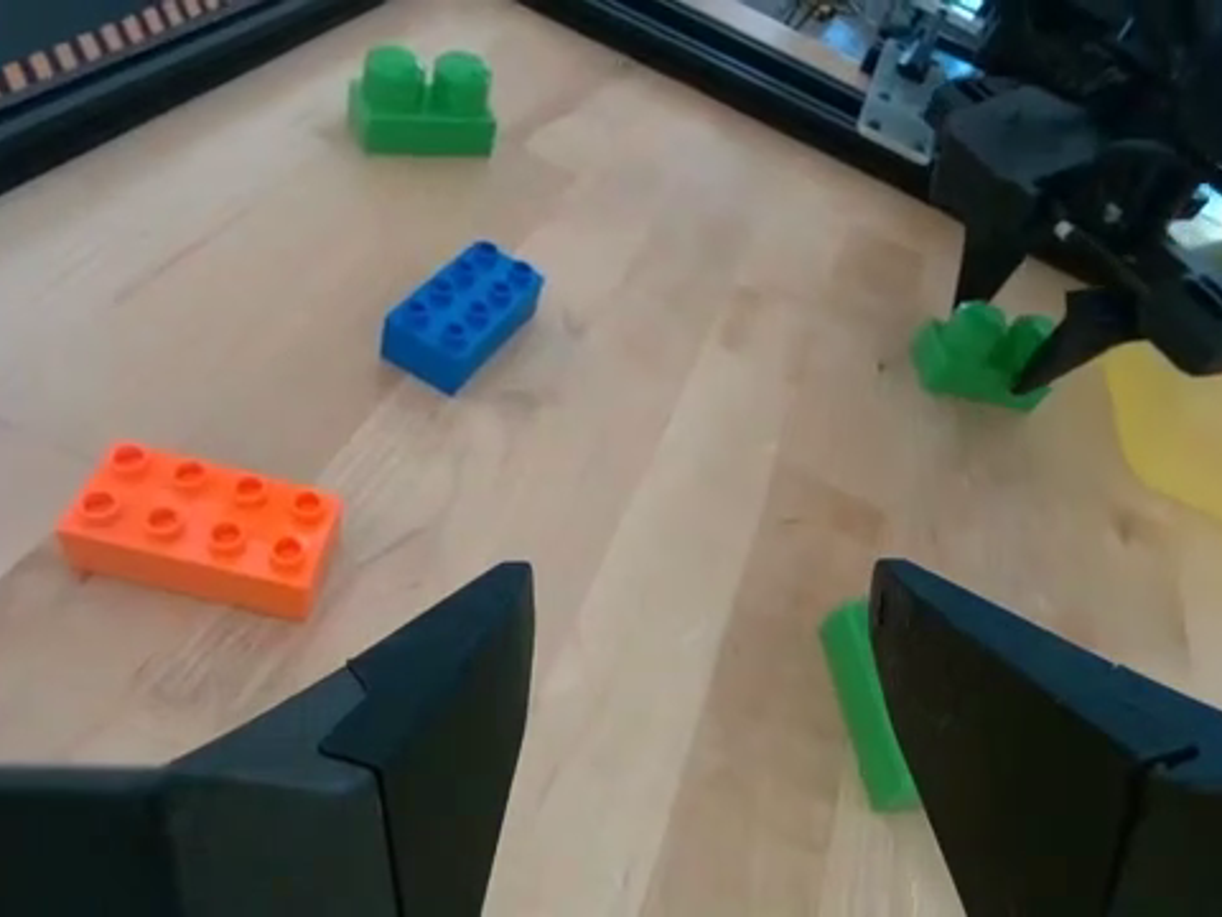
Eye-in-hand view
Prompt: If the camera were centred on the blue block located at (446, 329) and should pan to centre the orange block located at (192, 526), which pan direction would be an error, left or right?
Response: Right

Prompt: If the two were slid sideways, each keeping its distance from the camera, until they overlapped in the picture, which of the green block located at (411, 115) or the orange block located at (192, 526) would be partly hidden?
Response: The green block

Prompt: If the image is turned a quarter turn clockwise, does the orange block located at (192, 526) end up higher or lower than the blue block located at (446, 329)?
Response: Higher

Prompt: Does the green block located at (411, 115) fail to be nearer the lens than the orange block located at (192, 526)?
Response: Yes

Prompt: Would you need to subtract from the green block located at (411, 115)'s x-coordinate to reach the centre's x?
Response: No

